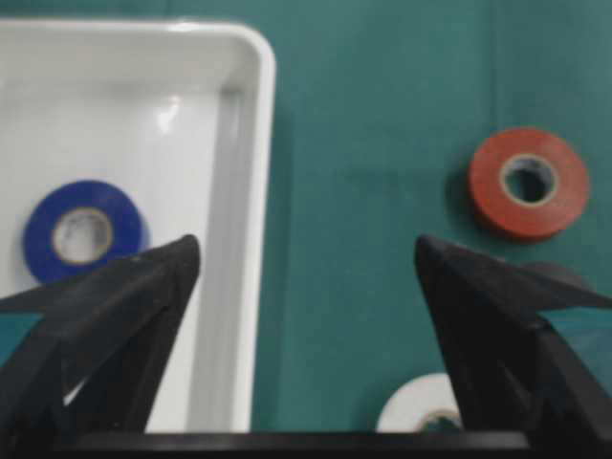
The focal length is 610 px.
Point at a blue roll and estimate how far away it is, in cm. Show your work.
Location: (86, 225)
Endpoints: (23, 249), (134, 206)
Size in pixels = √((134 − 23)² + (249 − 206)²) = 119 px
Actual size ≈ 7.3 cm
Depth = focal length × actual size ÷ size in pixels = 610 × 7.3 ÷ 119 = 37.4 cm
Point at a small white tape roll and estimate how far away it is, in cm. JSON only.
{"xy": [424, 401], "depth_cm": 34.8}
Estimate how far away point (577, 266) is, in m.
0.391
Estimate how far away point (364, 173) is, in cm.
41.6
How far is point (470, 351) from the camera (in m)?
0.133
